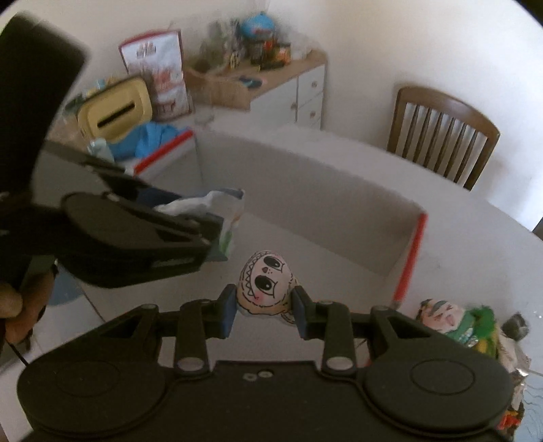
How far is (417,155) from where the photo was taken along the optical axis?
88.0 centimetres

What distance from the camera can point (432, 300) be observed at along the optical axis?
212mm

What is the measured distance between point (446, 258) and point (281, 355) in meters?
0.246

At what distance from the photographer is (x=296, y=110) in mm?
800

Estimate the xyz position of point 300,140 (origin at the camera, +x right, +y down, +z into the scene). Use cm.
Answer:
(6.3, -16.9, 44.6)

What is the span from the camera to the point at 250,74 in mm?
671

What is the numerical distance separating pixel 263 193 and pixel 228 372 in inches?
9.76

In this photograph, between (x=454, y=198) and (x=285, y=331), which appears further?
(x=454, y=198)

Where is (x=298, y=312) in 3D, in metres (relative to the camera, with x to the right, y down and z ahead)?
(0.014, 0.036, 0.111)

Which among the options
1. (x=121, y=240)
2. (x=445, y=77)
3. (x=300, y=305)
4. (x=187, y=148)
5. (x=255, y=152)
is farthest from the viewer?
(x=445, y=77)

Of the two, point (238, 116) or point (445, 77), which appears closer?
point (238, 116)

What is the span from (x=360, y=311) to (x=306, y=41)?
1012 millimetres

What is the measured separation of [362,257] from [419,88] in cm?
81.6

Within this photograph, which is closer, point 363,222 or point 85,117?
point 363,222

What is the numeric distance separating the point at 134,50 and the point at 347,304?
63.6cm

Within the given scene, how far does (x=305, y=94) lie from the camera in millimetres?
814

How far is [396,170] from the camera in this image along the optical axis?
385mm

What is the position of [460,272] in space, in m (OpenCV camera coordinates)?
(0.255, 0.052, 0.258)

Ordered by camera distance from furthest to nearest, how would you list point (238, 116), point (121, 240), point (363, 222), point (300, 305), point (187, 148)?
1. point (238, 116)
2. point (187, 148)
3. point (363, 222)
4. point (300, 305)
5. point (121, 240)

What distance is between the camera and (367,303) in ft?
0.793

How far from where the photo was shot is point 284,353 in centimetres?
21.6

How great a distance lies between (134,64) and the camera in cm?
42.7

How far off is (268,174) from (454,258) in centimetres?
27.1
